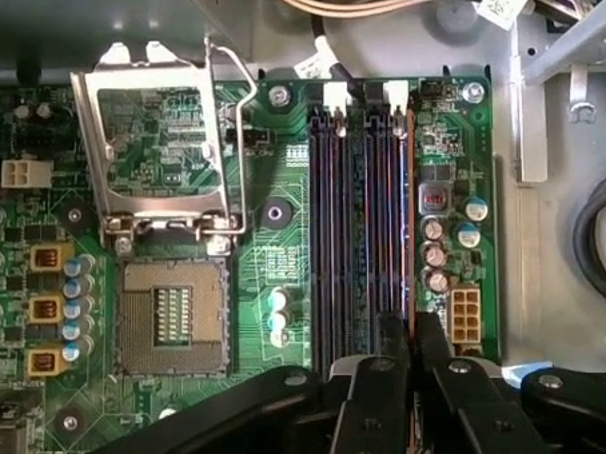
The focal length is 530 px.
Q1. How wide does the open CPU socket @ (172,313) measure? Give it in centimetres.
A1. Approximately 3.9 cm.

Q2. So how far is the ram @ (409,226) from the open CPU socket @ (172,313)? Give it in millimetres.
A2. ~91 mm

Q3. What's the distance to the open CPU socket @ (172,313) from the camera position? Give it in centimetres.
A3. Approximately 19.1 cm.

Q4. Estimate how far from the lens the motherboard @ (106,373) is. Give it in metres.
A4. Maybe 0.190 m.

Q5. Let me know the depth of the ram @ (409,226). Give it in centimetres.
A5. Roughly 18.3 cm.

